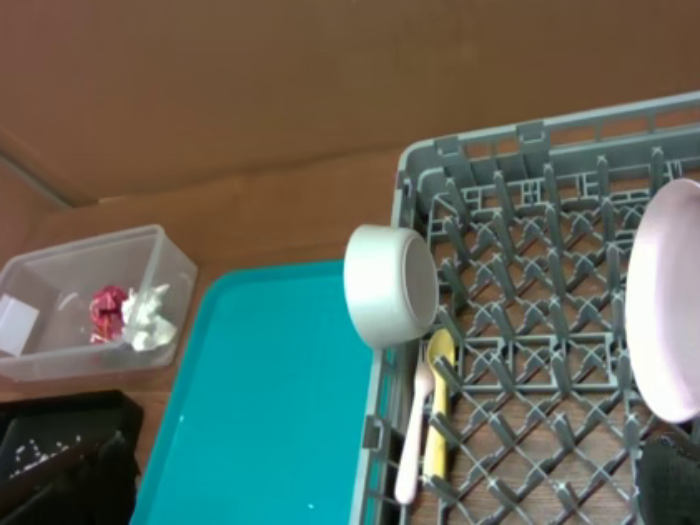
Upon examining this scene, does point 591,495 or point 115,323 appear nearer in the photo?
point 591,495

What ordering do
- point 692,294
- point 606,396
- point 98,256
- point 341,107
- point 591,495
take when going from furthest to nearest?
point 98,256 → point 341,107 → point 606,396 → point 591,495 → point 692,294

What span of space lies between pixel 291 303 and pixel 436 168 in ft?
0.84

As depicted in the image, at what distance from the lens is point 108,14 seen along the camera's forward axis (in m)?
0.71

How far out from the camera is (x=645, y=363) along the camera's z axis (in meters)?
0.44

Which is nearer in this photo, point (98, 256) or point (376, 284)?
point (376, 284)

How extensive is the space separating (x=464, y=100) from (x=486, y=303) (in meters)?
0.29

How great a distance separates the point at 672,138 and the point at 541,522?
0.41 meters

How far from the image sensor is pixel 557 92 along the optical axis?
0.67 meters

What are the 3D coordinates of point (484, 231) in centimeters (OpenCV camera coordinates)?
(15.8, -3.6, 62.3)

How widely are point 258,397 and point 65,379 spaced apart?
354 millimetres

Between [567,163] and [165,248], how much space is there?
0.53 meters

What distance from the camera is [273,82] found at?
751 mm

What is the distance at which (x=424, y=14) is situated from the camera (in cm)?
61.6

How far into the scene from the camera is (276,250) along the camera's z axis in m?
0.79

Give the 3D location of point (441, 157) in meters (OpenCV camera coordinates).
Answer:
(0.110, -0.126, 0.639)

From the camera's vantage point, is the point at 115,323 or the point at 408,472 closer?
the point at 408,472

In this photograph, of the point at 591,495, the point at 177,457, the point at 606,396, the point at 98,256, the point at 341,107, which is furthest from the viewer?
the point at 98,256

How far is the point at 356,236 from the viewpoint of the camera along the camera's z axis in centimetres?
48.2

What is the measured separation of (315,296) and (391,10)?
0.36 meters

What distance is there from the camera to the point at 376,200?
2.493 feet

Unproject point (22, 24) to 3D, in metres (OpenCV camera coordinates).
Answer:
(-0.440, -0.322, 0.753)

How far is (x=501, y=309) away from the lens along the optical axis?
491mm
